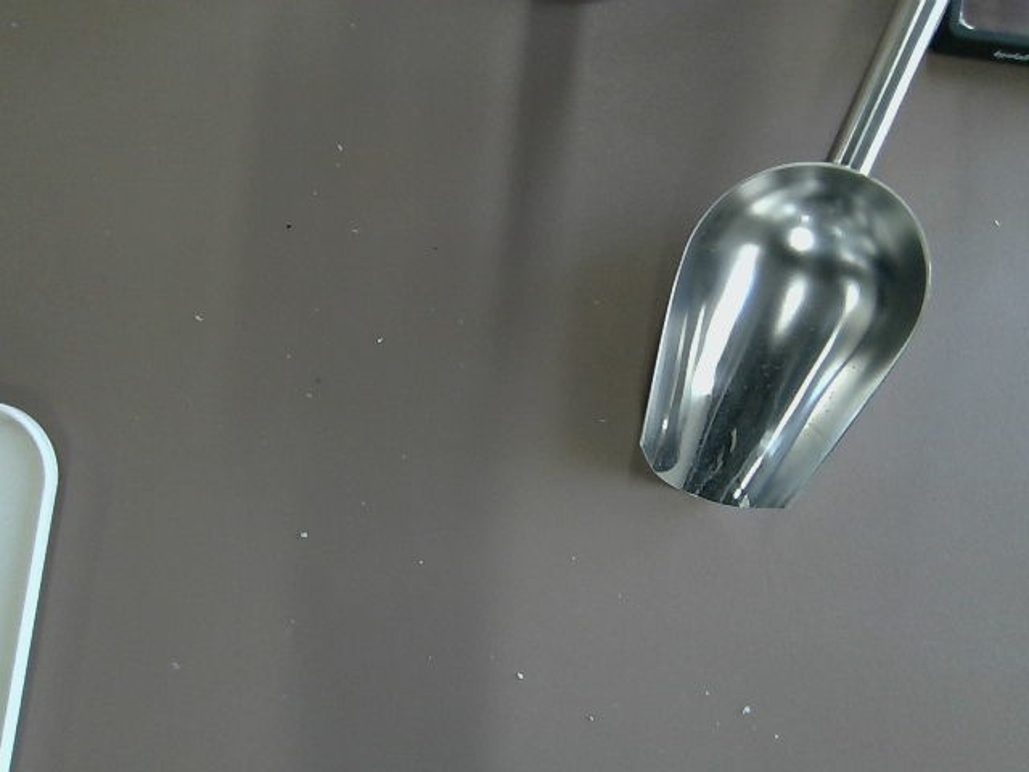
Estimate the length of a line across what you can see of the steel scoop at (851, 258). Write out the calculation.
True size ≈ 9.0 cm
Opposite edges: (709, 210), (928, 284)
Apparent size = √((928 - 709)² + (284 - 210)²) = 231 px
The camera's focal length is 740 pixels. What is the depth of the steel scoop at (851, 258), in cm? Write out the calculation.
Distance from the camera = focal length · true size / apparent size = 740 · 9.0 / 231 = 28.8 cm
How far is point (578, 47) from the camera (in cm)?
34.3
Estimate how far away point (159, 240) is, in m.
0.348
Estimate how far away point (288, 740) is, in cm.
34.1
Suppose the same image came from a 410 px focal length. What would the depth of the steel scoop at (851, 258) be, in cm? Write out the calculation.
Distance from the camera = focal length · true size / apparent size = 410 · 9.0 / 231 = 16.0 cm
